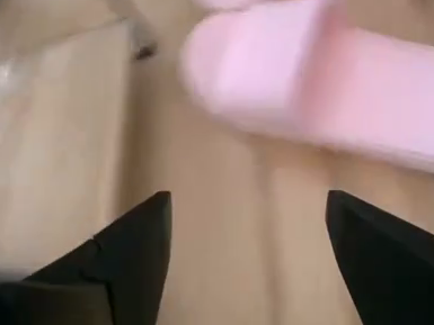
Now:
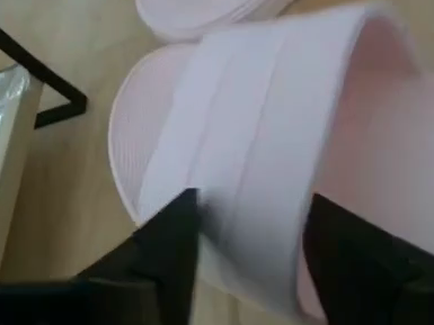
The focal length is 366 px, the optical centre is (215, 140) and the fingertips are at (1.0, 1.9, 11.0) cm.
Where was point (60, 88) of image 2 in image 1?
[142, 36]
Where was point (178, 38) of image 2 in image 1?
[226, 8]
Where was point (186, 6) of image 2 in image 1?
out of view
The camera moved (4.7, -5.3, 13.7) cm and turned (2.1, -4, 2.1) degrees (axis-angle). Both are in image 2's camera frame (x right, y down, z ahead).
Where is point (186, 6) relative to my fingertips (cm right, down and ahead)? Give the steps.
Match in image 1: out of view, so can't triangulate
Estimated depth ≈ 20.5 cm
Right of the camera = (x - centre x) × depth / focal length = (186 - 215) × 20.5 / 366 = -1.6 cm
Down from the camera = (y - centre y) × depth / focal length = (6 - 140) × 20.5 / 366 = -7.5 cm
From the fingertips = (right, down, depth) - fingertips = (-1.6, -7.5, 20.5) - (1.0, 1.9, 11.0) = (-2.6, -9.4, 9.5) cm
Would the fingertips close on that exact spot? no
